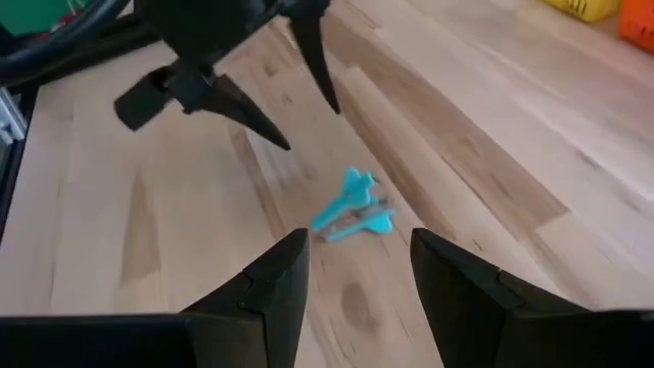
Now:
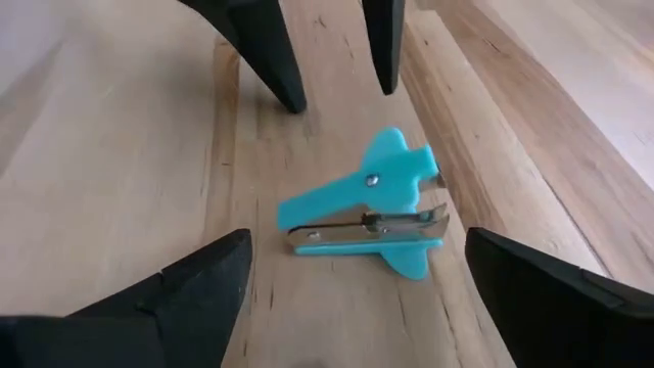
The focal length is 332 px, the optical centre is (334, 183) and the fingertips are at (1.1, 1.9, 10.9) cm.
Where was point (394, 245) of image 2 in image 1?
[372, 220]
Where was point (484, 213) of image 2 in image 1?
[415, 189]
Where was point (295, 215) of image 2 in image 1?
[322, 222]
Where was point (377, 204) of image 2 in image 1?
[355, 205]
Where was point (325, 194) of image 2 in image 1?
[332, 208]
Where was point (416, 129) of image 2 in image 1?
[366, 152]
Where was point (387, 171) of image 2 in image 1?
[353, 189]
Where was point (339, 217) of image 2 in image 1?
[341, 217]
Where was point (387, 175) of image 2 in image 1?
[354, 191]
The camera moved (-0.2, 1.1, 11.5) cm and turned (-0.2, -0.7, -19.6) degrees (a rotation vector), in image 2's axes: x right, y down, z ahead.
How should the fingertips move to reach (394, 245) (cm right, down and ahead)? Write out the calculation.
Same point in image 1: (372, 220)
Lens distortion: small
Without the rotation = (372, 220) rotated by (0.2, 0.7, 19.6) degrees = (362, 230)
Shift in x = 362 - 394 = -32 px
Pixels from centre = 362 - 334 = 28 px
Depth = (focal length · move right - pixels from centre · move ahead) / shift = (332 · (-0.2) - 28 · 11.5) / (-32) = (-66.4 - 322) / (-32) = -388.4 / (-32) = 12.1 cm
Right of the camera = (x - centre x) · depth / focal length = (394 - 334) · 12.1 / 332 = 2.2 cm
Down from the camera = (y - centre y) · depth / focal length = (245 - 183) · 12.1 / 332 = 2.3 cm
Offset = (right, down, depth) - fingertips = (2.2, 2.3, 12.1) - (1.1, 1.9, 10.9) = (1.1, 0.4, 1.2) cm
Between the fingers? maybe
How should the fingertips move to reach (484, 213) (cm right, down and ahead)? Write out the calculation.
Same point in image 1: (415, 189)
Lens distortion: small
Without the rotation = (415, 189) rotated by (0.2, 0.7, 19.6) degrees = (413, 215)
Shift in x = 413 - 484 = -71 px
Pixels from centre = 413 - 334 = 79 px
Depth = (focal length · move right - pixels from centre · move ahead) / shift = (332 · (-0.2) - 79 · 11.5) / (-71) = (-66.4 - 908.5) / (-71) = -974.9 / (-71) = 13.7 cm
Right of the camera = (x - centre x) · depth / focal length = (484 - 334) · 13.7 / 332 = 6.2 cm
Down from the camera = (y - centre y) · depth / focal length = (213 - 183) · 13.7 / 332 = 1.2 cm
Offset = (right, down, depth) - fingertips = (6.2, 1.2, 13.7) - (1.1, 1.9, 10.9) = (5.1, -0.7, 2.8) cm
Between the fingers? no
